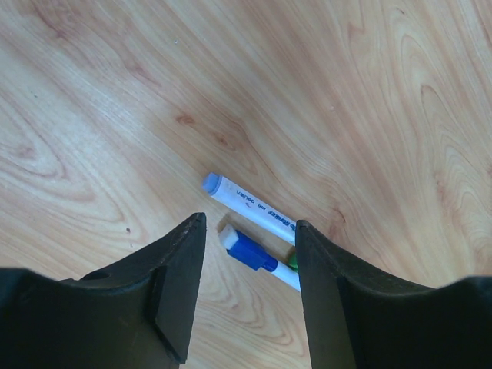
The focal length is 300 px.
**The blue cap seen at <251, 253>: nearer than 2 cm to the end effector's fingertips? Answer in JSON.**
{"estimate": false}

